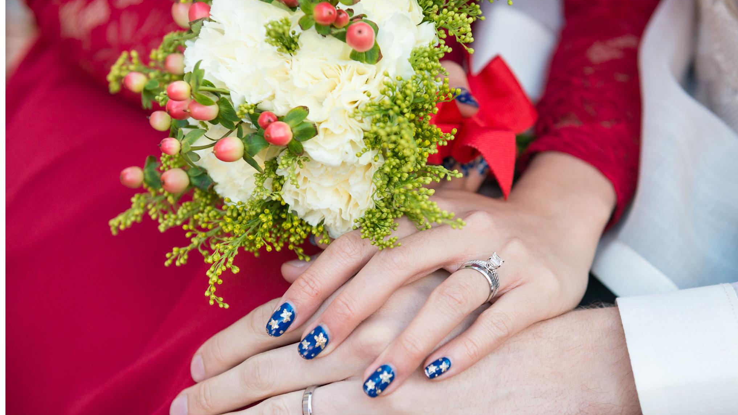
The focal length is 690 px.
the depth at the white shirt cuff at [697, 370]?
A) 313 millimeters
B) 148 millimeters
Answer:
A
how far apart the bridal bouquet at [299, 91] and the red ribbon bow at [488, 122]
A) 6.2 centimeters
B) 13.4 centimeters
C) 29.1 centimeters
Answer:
B
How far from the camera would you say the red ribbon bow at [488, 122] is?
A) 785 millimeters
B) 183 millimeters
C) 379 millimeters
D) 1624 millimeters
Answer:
C
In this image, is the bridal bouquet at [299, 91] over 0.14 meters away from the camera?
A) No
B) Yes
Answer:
B
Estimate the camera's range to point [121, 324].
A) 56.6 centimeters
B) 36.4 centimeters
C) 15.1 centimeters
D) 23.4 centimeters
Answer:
B
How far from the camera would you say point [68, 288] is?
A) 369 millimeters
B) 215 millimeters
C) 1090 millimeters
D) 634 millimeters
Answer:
A
